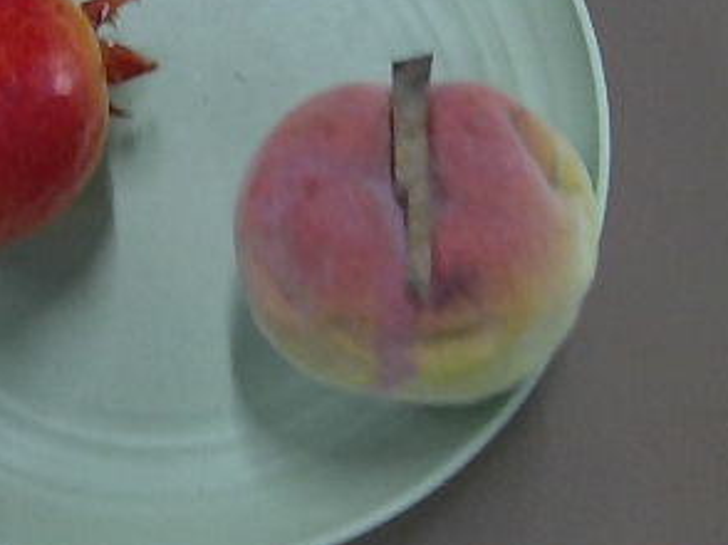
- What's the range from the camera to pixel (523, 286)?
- 0.244 m
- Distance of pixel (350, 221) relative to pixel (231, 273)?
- 0.073 m
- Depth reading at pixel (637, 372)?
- 0.321 m
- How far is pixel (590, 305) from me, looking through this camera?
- 0.322 m
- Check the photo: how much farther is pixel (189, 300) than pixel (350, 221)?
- 0.061 m
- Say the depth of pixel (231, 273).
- 0.307 m
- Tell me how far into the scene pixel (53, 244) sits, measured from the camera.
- 0.301 m
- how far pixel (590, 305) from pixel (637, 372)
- 0.022 m
